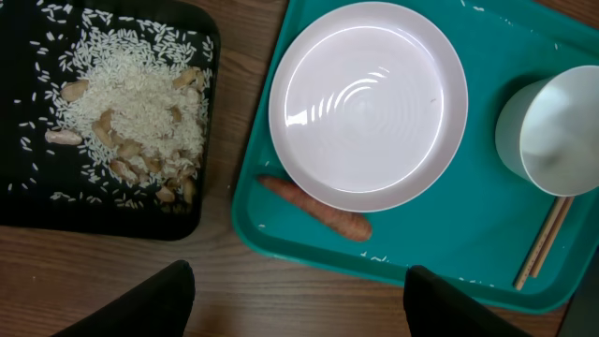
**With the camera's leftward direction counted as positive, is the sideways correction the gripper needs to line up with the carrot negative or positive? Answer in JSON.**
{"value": "negative"}

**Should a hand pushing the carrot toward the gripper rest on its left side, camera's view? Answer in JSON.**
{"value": "no"}

